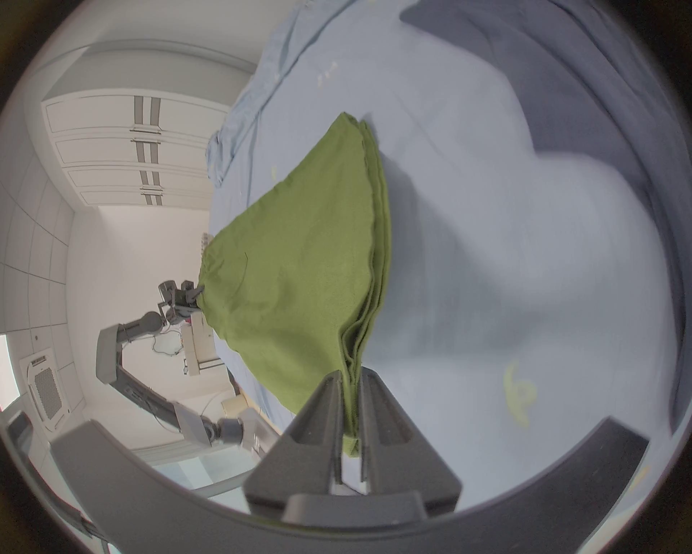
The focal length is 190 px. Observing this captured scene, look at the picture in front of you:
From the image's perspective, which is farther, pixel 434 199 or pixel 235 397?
pixel 235 397

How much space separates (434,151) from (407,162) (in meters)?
0.025

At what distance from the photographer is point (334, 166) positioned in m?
0.174

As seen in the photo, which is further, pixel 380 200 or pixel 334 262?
pixel 334 262

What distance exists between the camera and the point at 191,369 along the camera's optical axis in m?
2.239

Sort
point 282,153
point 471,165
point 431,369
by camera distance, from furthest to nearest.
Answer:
point 282,153 > point 431,369 > point 471,165

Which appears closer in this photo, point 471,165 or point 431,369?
point 471,165

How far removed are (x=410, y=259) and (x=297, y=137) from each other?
0.922ft

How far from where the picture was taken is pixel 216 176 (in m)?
0.770

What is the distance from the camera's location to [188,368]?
7.189 feet

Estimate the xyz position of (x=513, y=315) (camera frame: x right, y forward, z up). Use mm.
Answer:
(105, 91, -24)

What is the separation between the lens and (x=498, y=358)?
9.6cm

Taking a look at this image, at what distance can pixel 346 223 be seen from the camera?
0.505 feet

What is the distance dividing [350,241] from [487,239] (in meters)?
0.099

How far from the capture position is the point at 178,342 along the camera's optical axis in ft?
7.356

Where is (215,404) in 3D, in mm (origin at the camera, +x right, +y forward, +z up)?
(-2288, 2476, -2245)

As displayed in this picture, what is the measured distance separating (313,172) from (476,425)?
11.33 inches

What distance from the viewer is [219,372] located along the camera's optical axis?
8.960 ft

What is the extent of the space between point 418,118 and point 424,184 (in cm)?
6.6

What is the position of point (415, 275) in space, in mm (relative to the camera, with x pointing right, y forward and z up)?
(55, 139, 1)

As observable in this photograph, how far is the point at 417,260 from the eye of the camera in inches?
5.42

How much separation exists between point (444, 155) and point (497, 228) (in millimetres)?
68

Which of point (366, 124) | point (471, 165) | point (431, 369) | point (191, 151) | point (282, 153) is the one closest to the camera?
point (471, 165)
